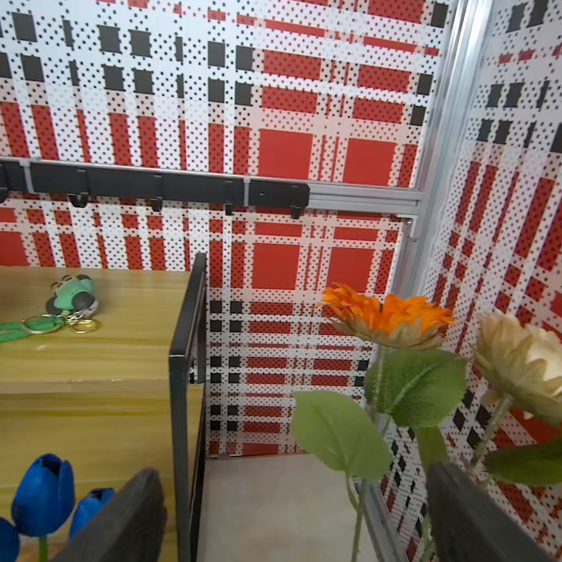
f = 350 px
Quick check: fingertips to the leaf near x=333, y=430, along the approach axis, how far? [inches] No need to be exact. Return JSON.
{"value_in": 5}
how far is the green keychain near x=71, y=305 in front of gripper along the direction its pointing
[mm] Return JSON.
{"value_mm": 230}
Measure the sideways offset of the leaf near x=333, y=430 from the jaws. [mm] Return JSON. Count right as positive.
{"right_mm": 27}
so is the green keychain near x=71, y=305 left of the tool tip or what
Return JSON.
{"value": true}
